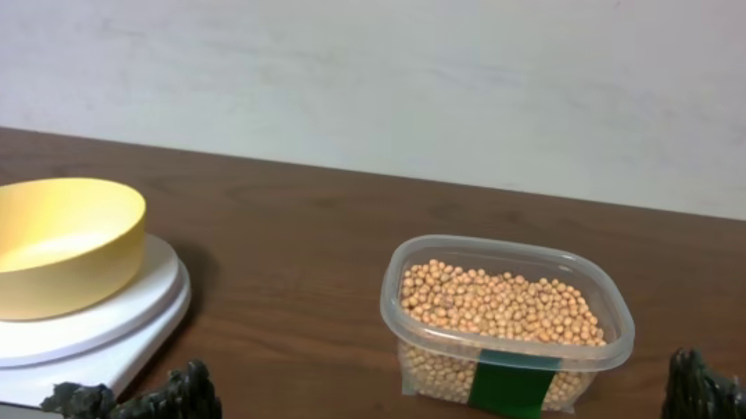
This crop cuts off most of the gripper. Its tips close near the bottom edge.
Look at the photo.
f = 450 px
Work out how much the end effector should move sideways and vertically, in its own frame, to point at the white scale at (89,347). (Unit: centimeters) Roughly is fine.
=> left: 21 cm / down: 9 cm
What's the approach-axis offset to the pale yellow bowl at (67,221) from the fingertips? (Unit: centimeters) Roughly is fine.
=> 23 cm
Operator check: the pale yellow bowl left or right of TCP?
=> left
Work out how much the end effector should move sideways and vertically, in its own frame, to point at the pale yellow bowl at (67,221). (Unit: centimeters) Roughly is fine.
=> left: 27 cm / down: 5 cm
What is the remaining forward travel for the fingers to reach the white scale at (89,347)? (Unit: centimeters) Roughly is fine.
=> 15 cm
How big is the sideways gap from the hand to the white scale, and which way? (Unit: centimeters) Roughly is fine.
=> left: 21 cm
